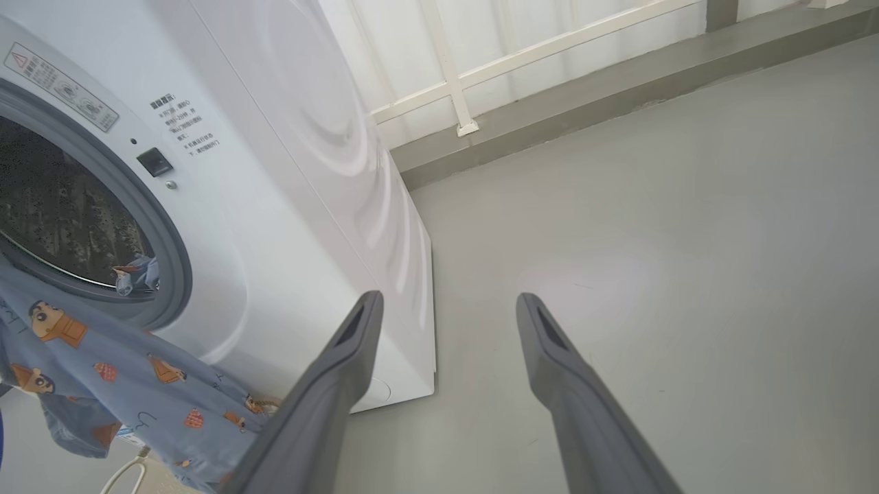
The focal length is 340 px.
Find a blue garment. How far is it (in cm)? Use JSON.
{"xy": [111, 378], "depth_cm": 29.6}
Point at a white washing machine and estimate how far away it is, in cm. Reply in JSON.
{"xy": [190, 98], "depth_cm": 22.1}
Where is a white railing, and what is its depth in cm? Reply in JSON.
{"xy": [459, 81], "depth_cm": 89.0}
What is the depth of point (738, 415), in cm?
32.8
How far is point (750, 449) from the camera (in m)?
0.30
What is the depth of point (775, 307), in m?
0.39
